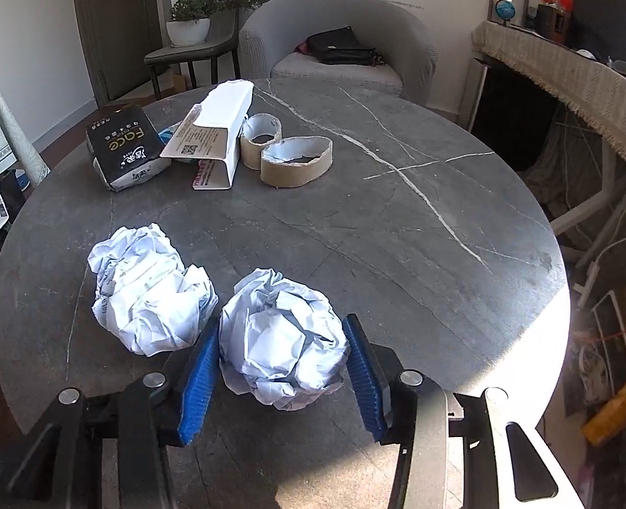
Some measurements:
From the camera, how far is the surface at (324, 113)?

297 mm

From the camera, how far is the surface at (308, 351)?

98 mm

From the camera, how far is the surface at (502, 221)?

197 mm

From the camera, how far is the surface at (117, 292)?

101 mm

From the camera, how far is the round grey marble bench located at (405, 226)?

186 mm

From the camera, how far is the surface at (55, 252)?

153 mm

Depth reading at the surface at (469, 302)?

150 mm

